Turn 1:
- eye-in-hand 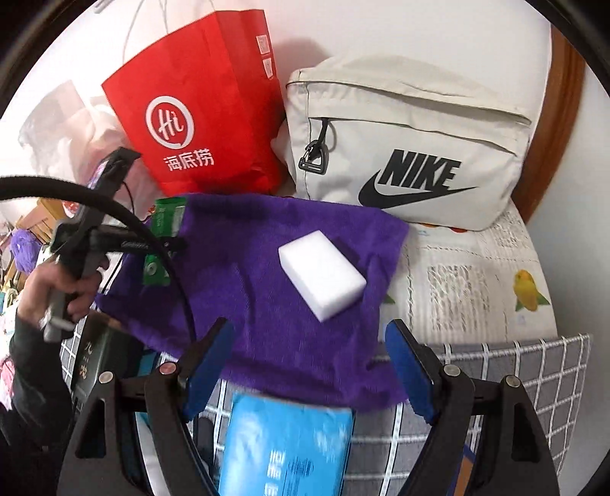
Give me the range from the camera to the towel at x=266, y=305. The towel at x=266, y=305 sits about 239 millimetres away.
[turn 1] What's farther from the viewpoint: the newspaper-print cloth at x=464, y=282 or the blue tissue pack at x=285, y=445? The more distant is the newspaper-print cloth.
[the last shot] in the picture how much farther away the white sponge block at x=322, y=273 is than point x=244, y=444 by 88 millimetres
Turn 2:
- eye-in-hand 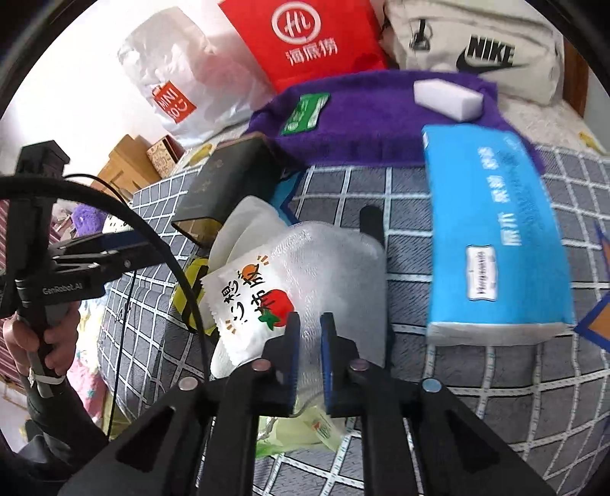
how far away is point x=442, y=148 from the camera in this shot Approximately 132 millimetres.
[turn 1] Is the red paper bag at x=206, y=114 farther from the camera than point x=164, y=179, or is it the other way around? Point x=164, y=179, by depth.
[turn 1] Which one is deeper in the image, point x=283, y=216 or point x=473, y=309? Point x=283, y=216 is the more distant one.
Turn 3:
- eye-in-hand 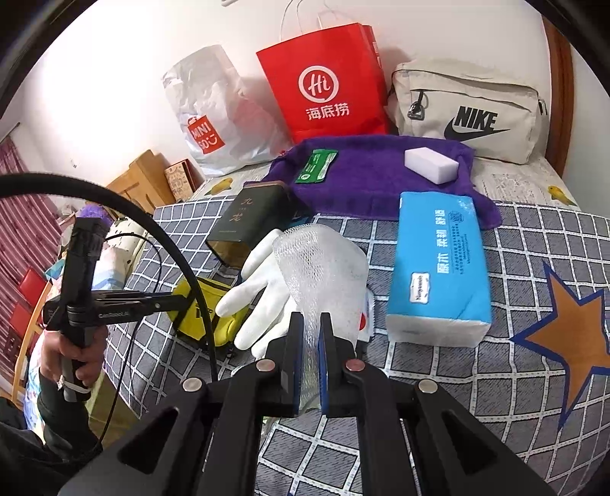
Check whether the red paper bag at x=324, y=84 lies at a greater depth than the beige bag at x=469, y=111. Yes
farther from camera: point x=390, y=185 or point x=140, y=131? Point x=140, y=131, by depth.
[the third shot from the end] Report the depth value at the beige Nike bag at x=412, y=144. Somewhere near 208 millimetres.
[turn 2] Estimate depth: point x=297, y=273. Depth: 138 millimetres.
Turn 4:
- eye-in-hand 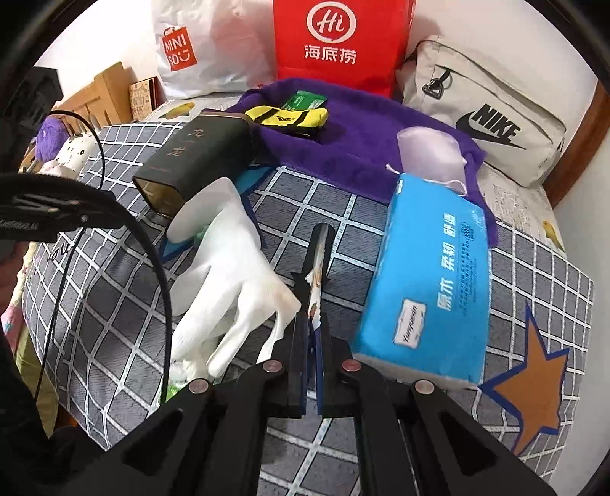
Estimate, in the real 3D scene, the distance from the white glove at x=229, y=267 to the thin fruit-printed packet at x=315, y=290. 63 millimetres or so.
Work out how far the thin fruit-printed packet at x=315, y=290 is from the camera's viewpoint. Maybe 166 millimetres.
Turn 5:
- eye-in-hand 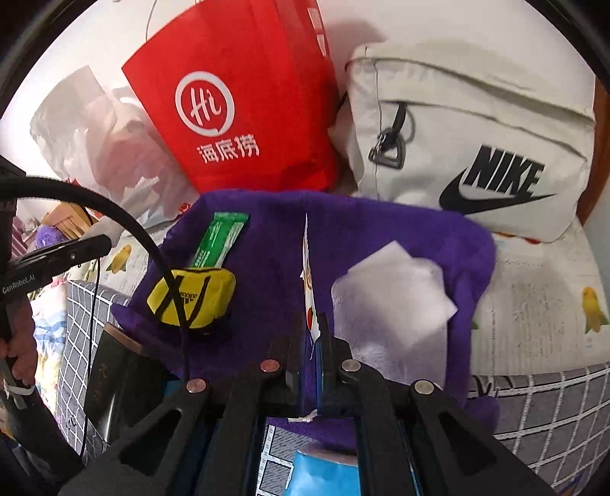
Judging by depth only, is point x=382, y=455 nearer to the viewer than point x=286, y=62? Yes
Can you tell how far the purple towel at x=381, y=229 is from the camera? That's 220 millimetres.
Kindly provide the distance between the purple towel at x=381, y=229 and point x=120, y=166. About 370 millimetres.
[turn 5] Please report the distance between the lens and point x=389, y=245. Close to 187 millimetres.
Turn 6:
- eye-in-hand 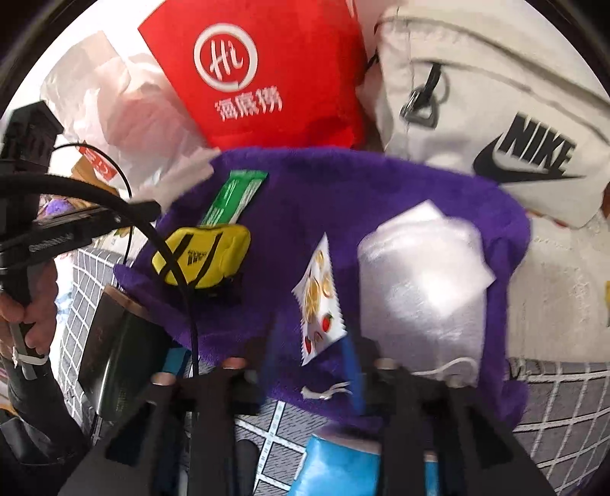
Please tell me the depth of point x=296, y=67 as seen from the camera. The camera is 163 millimetres from point x=296, y=67.
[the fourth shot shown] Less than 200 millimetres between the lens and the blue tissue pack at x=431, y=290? Yes
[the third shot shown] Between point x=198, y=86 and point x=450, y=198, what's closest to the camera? Point x=450, y=198.
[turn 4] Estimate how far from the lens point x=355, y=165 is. I'd say 211 millimetres.
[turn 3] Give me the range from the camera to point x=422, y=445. Approximately 46 millimetres.
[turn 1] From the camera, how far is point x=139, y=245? Looks like 189 millimetres.
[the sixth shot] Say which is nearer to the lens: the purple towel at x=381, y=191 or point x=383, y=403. point x=383, y=403
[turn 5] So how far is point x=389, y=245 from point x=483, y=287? Estimated: 89 millimetres.
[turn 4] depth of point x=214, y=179 It's roughly 201 millimetres from the lens.
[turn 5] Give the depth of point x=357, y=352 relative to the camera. I'd say 157 millimetres.
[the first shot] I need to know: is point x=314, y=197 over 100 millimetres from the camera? Yes
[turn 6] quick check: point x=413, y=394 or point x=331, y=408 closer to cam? Point x=413, y=394 is nearer.
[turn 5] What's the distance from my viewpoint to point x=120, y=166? About 244 millimetres from the camera.
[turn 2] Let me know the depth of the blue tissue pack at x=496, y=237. About 90 millimetres.
